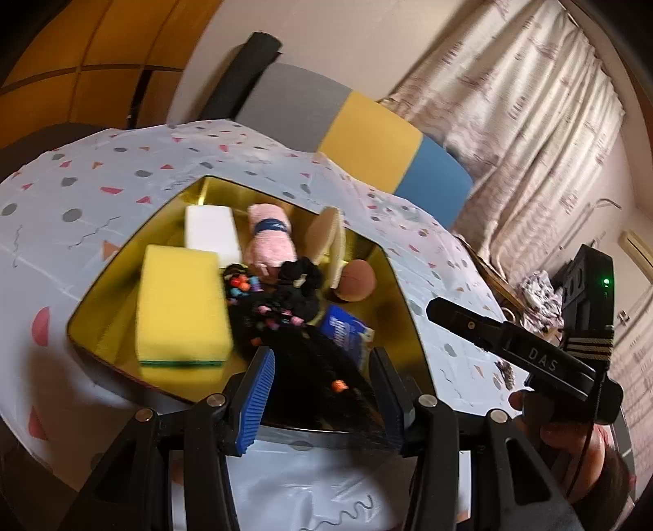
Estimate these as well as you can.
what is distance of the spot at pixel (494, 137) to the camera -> about 89 cm
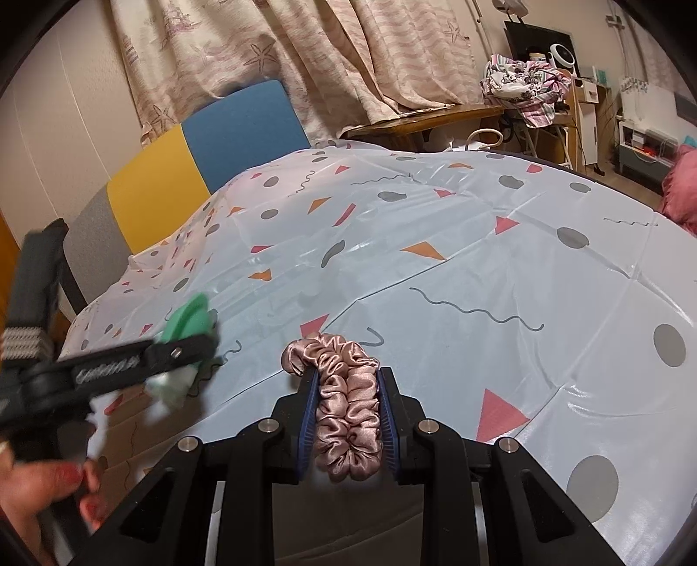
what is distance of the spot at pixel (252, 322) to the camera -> about 21 cm
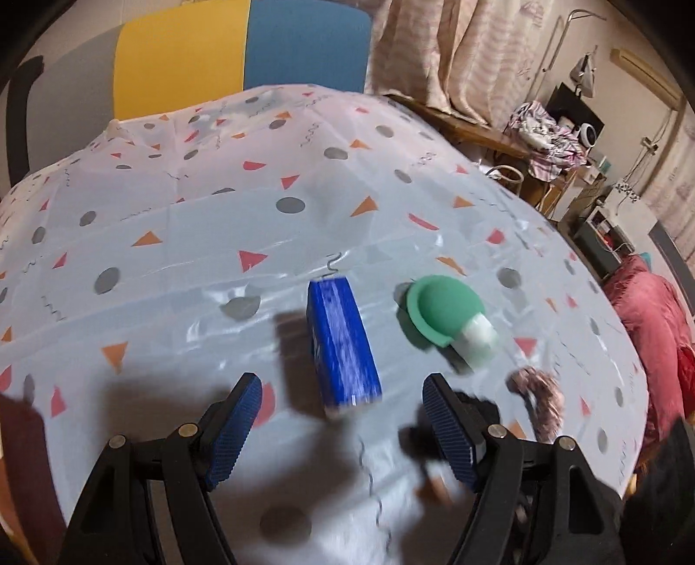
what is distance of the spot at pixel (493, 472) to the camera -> about 5 cm
